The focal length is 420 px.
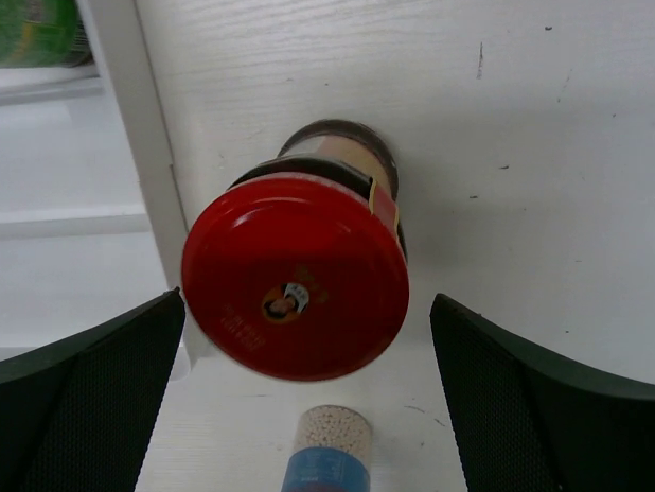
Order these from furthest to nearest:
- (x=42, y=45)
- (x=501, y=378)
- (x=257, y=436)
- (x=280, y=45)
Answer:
(x=257, y=436) > (x=280, y=45) > (x=42, y=45) > (x=501, y=378)

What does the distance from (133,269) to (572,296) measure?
0.924ft

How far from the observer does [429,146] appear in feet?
0.742

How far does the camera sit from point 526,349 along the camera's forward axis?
0.308ft

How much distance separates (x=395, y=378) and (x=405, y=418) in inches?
1.54

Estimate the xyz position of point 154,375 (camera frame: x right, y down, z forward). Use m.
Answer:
(-0.052, 0.039, 0.123)

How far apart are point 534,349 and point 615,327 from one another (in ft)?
0.687

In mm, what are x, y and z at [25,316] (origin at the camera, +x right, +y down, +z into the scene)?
(-227, 53, 306)

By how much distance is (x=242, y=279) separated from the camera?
0.117 meters

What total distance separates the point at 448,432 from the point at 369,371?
8.0cm

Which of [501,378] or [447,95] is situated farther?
[447,95]

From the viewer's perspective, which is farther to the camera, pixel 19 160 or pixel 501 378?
pixel 19 160

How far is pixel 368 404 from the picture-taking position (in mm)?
305

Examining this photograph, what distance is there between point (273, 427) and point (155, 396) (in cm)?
22.6

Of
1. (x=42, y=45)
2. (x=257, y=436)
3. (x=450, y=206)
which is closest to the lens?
(x=42, y=45)

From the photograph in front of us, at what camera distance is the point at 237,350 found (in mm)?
127

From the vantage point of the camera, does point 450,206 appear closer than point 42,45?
No

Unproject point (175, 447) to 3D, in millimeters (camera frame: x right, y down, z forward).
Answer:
(-132, 175, 352)

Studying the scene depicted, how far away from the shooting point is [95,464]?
0.301 feet

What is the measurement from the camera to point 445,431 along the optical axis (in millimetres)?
306

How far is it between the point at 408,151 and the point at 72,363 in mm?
190

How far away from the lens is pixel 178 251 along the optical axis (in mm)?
253

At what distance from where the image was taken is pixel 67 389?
82mm
